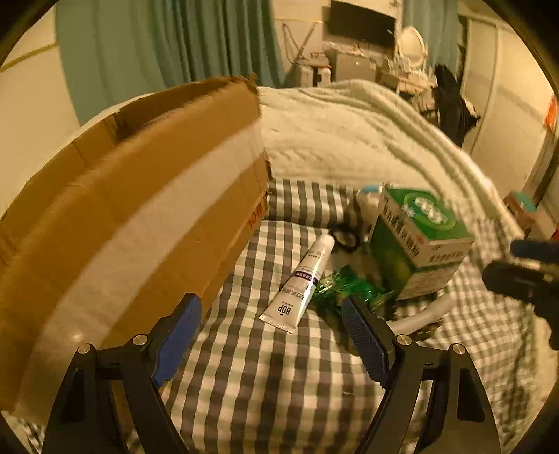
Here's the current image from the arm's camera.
the spot at pixel <321, 302> distance to camera: 7.4 inches
deeper object, the spot at pixel <193, 266> vs the white tube at <299, 281>: The white tube at <299, 281>
sensor-to-green wrapper at <341, 288> distance: 7.2 inches
the spot at pixel <153, 219> depth (from camera): 3.5 inches
depth to the spot at pixel <309, 387>: 4.9 inches
the spot at pixel <407, 237> z-depth: 6.3 inches
depth to the spot at pixel <340, 391>: 4.8 inches
